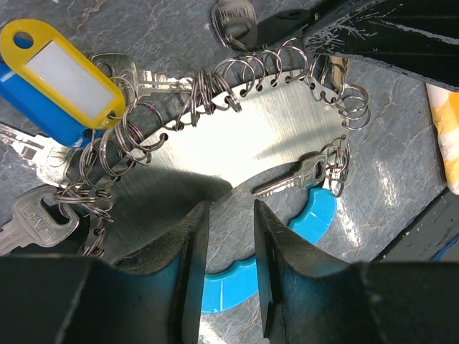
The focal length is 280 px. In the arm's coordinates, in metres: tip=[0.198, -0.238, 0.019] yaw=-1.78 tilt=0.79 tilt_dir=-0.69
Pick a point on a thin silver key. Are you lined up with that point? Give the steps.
Thin silver key: at (48, 157)
Going straight down, the gripper lands at: (221, 201)
Error right in the image ≈ -0.080 m
Error up in the image ≈ 0.031 m
Image right, in the arm's axes = (cos(yaw), sin(yaw)) = (cos(-1.78), sin(-1.78)) = (-0.208, -0.978)
Image up, in the arm's axes = (-sin(yaw), cos(yaw)) = (0.978, -0.208)
Move = error right * image right + error up * image up = -0.080 * (-0.208, -0.978) + 0.031 * (0.978, -0.208) = (0.047, 0.072) m
Target = tip + move = (0.198, -0.238) + (0.047, 0.072) = (0.245, -0.166) m
Length of the move = sqrt(0.047^2 + 0.072^2) = 0.086 m
Lined up (within 0.02 m)? 0.086 >= 0.02, so no
